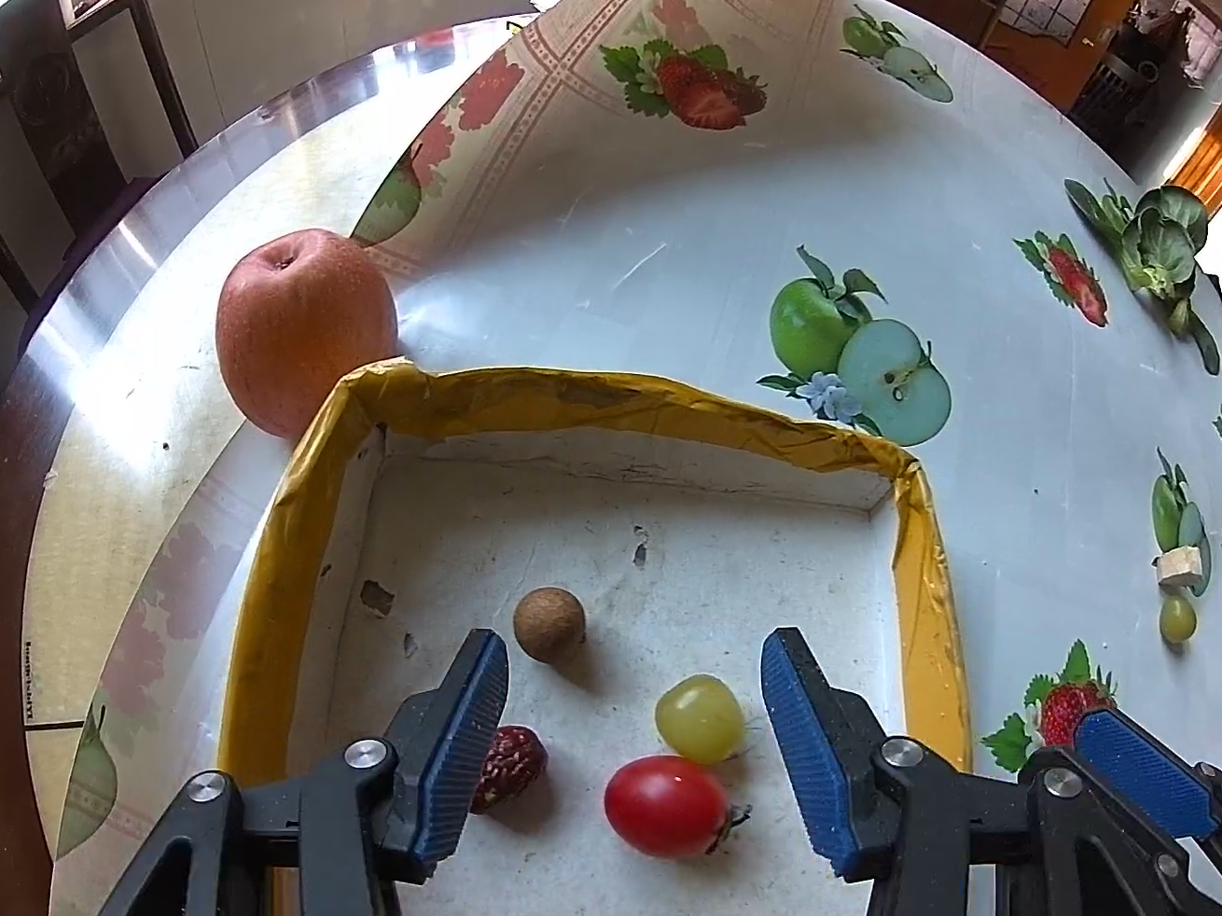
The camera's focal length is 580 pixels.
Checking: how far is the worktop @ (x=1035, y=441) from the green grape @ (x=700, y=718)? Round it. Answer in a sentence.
The actual distance between the worktop and the green grape is close to 22 centimetres.

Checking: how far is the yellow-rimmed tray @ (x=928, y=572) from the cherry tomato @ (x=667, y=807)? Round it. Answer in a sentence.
The actual distance between the yellow-rimmed tray and the cherry tomato is close to 11 centimetres.

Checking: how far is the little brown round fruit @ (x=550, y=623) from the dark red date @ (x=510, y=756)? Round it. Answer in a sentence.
The actual distance between the little brown round fruit and the dark red date is close to 4 centimetres.

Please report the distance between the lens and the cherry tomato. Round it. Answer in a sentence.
In this image, the depth of the cherry tomato is roughly 13 centimetres.

